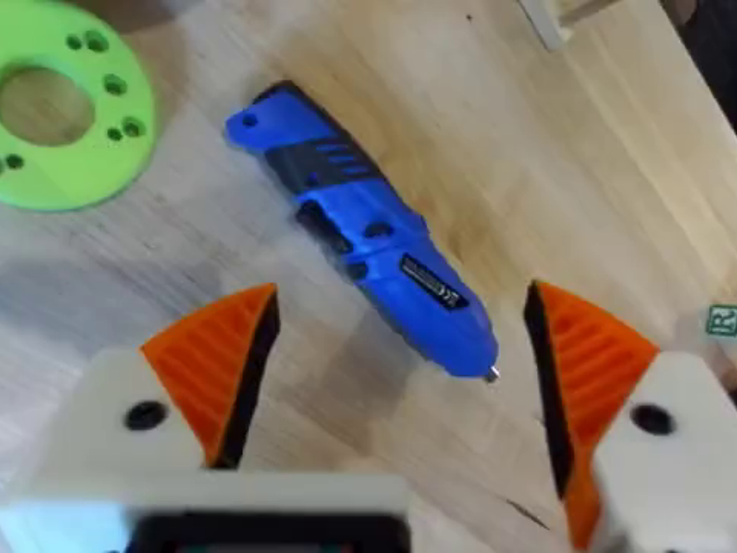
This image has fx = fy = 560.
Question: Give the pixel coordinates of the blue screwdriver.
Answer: (363, 238)

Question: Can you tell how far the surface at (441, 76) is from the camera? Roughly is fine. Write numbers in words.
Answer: three hundred sixty-four millimetres

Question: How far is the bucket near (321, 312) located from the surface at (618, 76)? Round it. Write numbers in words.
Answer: not in frame

